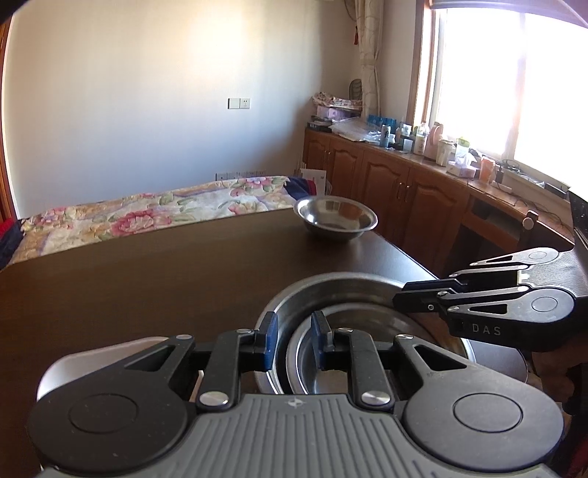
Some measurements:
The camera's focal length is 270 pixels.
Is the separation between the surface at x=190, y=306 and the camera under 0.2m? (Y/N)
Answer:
N
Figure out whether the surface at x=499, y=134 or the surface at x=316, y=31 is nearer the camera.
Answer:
surface at x=499, y=134
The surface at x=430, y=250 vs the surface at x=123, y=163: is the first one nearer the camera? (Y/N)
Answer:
Y
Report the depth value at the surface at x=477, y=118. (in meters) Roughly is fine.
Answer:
1.3
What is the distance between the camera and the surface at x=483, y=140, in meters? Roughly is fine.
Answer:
1.3
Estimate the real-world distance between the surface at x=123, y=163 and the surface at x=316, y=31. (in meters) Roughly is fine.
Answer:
1.9
